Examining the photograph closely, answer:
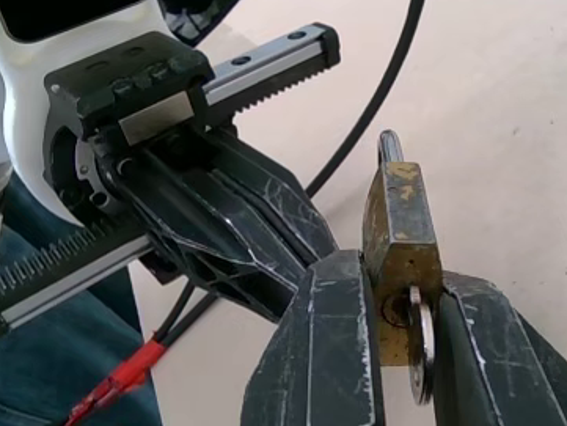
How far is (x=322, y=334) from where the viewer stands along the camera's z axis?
7.1cm

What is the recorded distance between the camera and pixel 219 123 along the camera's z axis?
167 millimetres

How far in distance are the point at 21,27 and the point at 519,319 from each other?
13.1 centimetres

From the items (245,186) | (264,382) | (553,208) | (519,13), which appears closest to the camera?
(264,382)

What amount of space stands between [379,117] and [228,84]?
177mm

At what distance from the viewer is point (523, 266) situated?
0.718 ft

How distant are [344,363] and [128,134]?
0.340ft

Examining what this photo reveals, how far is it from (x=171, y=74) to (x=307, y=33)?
0.05 meters

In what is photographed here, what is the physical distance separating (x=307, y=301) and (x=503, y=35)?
27.4 centimetres

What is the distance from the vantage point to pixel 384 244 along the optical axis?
0.280 feet

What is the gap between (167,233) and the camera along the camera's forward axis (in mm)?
139

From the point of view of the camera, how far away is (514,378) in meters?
0.06

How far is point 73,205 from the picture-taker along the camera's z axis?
17.6 centimetres

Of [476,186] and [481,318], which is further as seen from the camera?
[476,186]

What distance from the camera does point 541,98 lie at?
26.5 cm

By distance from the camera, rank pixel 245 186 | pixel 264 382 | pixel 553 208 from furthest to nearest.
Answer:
pixel 553 208 > pixel 245 186 > pixel 264 382

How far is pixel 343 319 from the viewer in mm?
74

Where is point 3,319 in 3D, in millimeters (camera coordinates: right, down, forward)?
(-69, 27, 160)

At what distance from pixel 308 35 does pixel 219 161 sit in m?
0.05

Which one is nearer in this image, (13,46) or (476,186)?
(13,46)

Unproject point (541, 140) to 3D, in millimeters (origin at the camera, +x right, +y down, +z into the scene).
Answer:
(108, -30, 251)

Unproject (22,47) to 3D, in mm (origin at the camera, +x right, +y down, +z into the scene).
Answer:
(-62, -40, 159)
